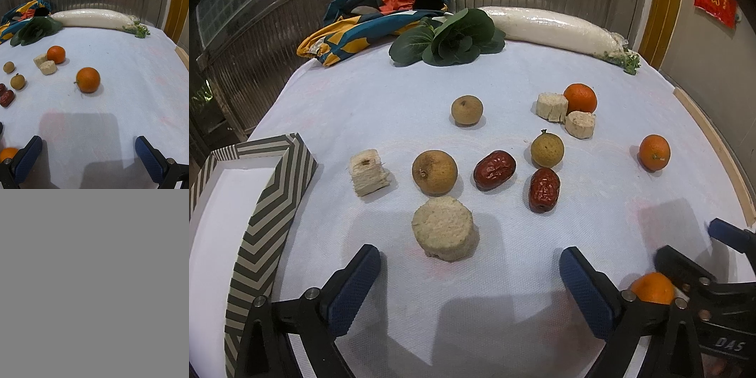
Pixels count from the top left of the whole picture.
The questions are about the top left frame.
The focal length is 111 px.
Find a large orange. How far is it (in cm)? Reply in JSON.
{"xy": [87, 79], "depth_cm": 12.6}
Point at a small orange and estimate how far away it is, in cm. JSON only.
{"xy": [8, 154], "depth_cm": 7.9}
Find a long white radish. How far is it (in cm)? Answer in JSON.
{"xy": [91, 18], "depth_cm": 26.5}
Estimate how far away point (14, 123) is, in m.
0.123
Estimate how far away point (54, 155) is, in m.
0.104
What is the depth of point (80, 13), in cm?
25.9
